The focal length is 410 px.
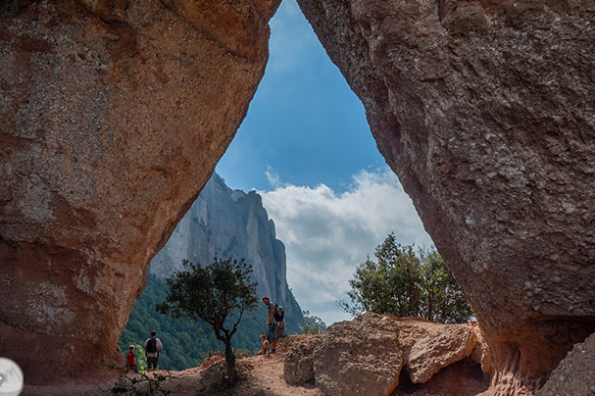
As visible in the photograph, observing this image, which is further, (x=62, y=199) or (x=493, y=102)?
(x=62, y=199)

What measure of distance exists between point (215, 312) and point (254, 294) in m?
2.08

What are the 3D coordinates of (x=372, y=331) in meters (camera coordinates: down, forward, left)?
(3.17, 9.79, -1.79)

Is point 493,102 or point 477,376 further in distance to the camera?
point 477,376

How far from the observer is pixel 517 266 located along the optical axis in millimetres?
5269

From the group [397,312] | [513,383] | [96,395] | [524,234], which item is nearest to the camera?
[524,234]

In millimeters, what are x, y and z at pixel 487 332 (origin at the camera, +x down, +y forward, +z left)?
(2140, 6572, -3020)

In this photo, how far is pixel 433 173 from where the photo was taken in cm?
602

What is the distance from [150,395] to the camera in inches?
336

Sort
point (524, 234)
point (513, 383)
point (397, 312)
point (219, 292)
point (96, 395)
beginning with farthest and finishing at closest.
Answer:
point (397, 312)
point (219, 292)
point (96, 395)
point (513, 383)
point (524, 234)

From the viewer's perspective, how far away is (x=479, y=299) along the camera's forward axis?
5997 mm

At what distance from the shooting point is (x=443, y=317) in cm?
1921

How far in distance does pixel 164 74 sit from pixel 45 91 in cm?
280

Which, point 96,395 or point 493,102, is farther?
point 96,395

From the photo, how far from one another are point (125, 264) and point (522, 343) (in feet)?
29.9

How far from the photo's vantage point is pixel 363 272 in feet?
71.7

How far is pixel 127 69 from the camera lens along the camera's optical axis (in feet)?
34.0

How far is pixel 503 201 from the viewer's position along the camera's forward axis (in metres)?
5.33

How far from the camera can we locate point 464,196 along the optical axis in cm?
572

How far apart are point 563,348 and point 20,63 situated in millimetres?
12044

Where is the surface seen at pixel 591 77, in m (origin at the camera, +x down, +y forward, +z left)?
(-1.44, 4.92, -3.52)

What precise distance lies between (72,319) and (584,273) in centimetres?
999

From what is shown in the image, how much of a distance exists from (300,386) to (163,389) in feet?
10.4
